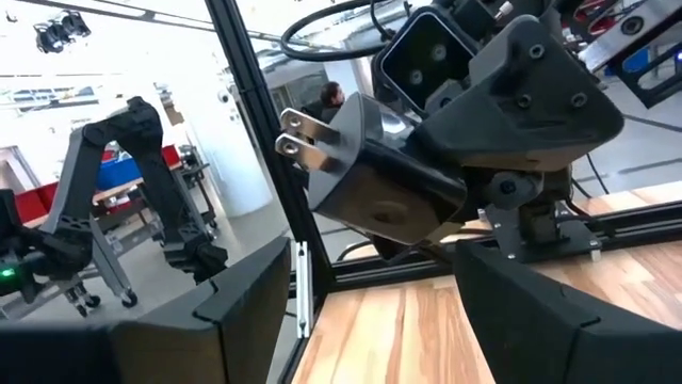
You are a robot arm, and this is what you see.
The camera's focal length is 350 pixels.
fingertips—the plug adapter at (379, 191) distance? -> Approximately 0.022 meters.
